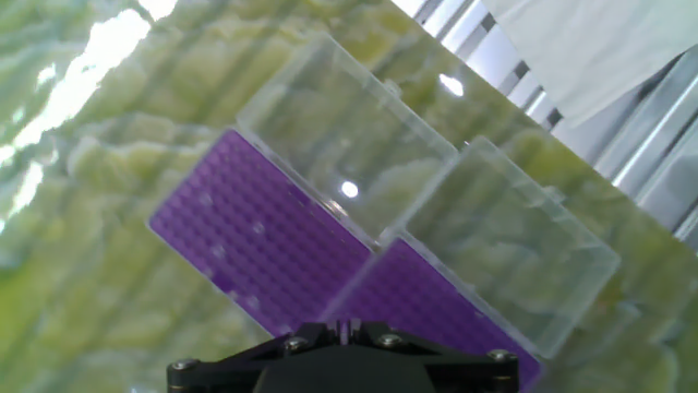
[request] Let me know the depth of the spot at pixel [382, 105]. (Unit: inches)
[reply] Roughly 13.6 inches.
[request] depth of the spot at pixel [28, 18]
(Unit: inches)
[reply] That's 13.7 inches.
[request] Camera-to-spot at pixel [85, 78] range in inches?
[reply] Roughly 13.6 inches.
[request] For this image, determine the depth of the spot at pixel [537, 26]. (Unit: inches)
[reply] Roughly 13.7 inches.
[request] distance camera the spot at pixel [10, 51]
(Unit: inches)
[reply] 13.6 inches, roughly.
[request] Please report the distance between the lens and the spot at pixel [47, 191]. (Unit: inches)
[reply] The camera is 13.6 inches from the spot at pixel [47, 191].
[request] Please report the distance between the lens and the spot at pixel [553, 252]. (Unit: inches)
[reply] 13.5 inches or so.
